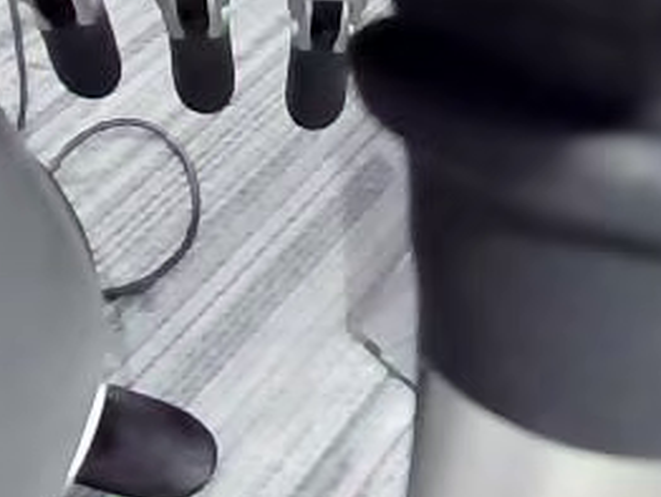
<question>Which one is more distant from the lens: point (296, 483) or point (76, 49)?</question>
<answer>point (296, 483)</answer>
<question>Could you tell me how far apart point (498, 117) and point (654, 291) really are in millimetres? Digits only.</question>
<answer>20</answer>
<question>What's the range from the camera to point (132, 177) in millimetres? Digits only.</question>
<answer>624</answer>
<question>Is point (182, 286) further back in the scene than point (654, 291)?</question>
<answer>Yes.</answer>
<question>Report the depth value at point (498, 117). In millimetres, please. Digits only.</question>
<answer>59</answer>
